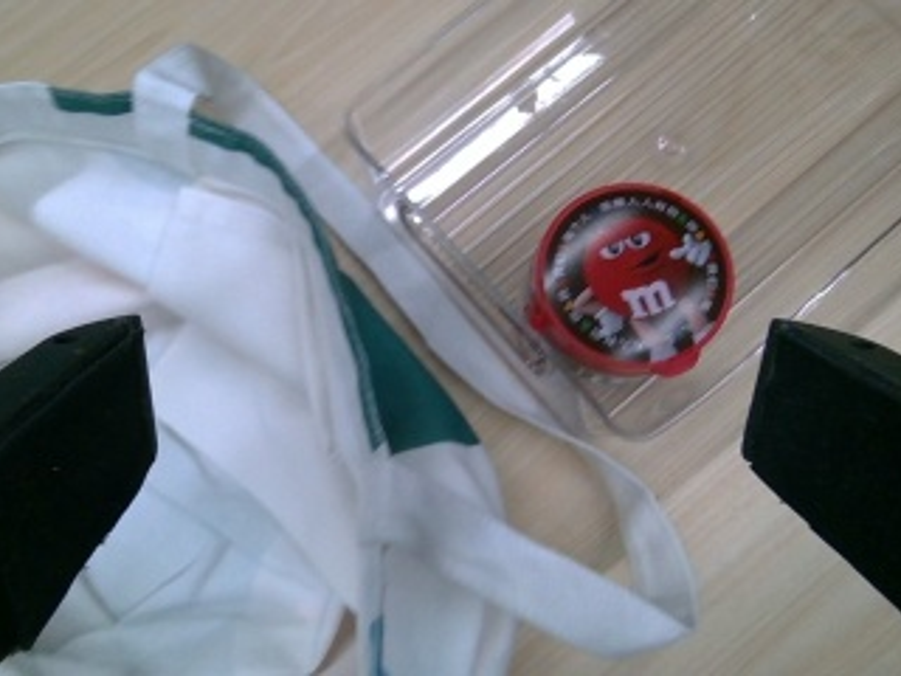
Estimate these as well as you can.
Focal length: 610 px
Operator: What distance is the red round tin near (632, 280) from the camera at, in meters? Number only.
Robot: 0.199
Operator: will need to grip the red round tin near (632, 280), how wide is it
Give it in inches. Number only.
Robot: 2.5
